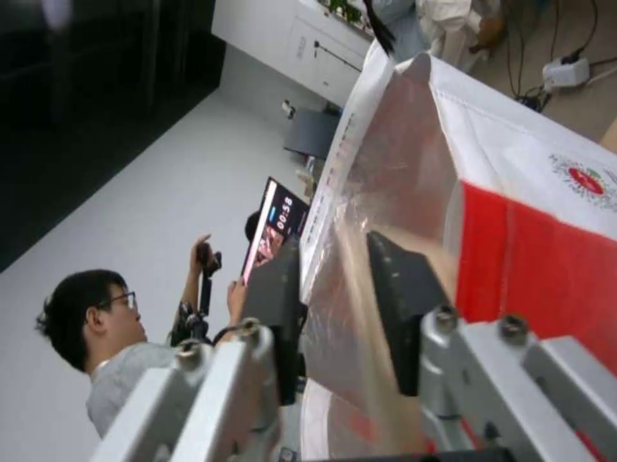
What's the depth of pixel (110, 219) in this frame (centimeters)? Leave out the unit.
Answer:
365
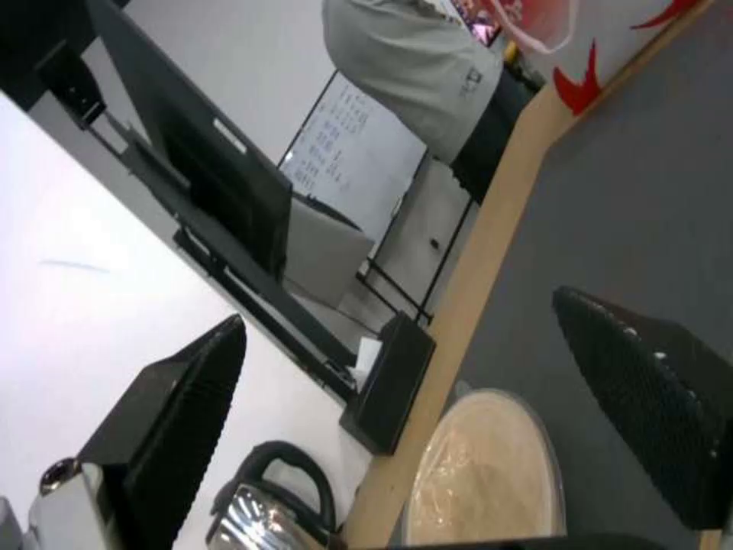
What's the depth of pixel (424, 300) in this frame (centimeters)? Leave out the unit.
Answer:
334
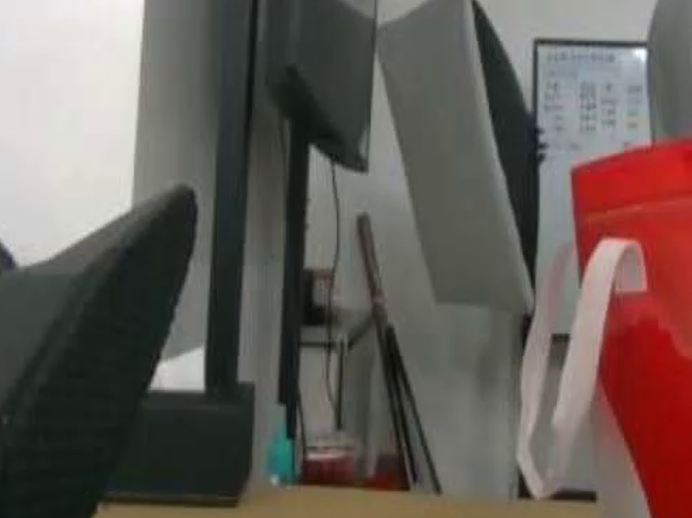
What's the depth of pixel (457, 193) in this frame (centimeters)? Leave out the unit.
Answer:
193
